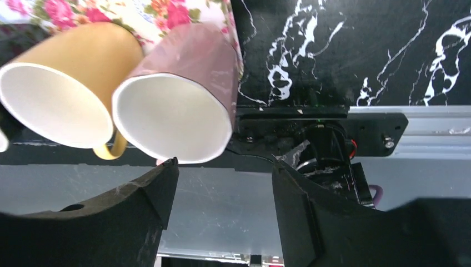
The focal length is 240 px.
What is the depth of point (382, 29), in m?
0.216
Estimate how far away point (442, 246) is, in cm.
3.2
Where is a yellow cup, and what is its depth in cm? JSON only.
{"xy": [40, 101], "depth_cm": 19.1}
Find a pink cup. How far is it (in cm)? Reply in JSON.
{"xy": [175, 95], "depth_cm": 19.2}
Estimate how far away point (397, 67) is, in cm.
23.9
